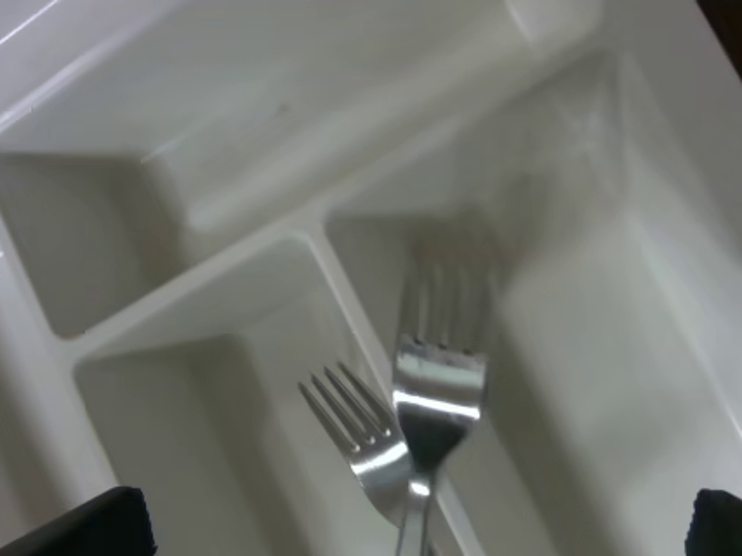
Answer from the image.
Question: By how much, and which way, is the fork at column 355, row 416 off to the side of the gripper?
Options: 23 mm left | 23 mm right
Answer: 23 mm left

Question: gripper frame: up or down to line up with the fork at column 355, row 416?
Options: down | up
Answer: down

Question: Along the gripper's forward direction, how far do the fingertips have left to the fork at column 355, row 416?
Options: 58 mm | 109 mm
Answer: 109 mm

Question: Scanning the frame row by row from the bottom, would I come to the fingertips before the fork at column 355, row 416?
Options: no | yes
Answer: yes

